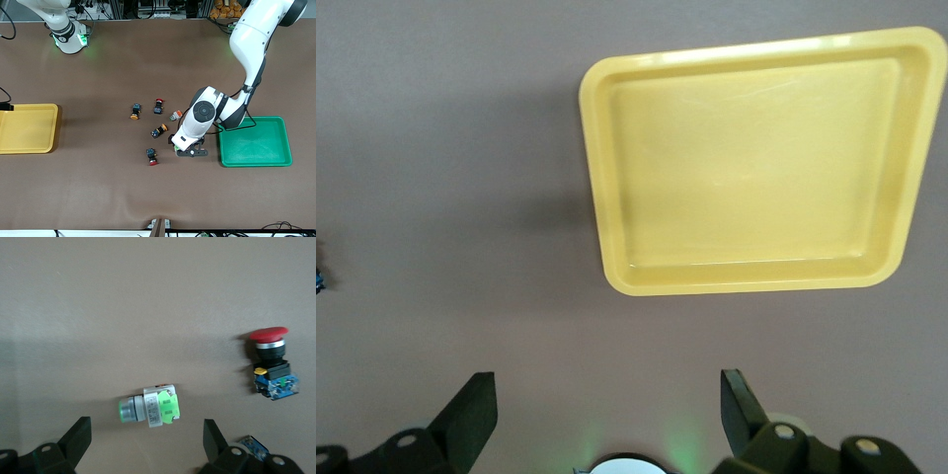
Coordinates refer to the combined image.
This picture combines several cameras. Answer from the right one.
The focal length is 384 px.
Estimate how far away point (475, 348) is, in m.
0.553
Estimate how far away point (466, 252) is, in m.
0.483
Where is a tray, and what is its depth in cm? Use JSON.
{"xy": [602, 187], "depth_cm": 40.7}
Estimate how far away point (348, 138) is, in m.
0.429
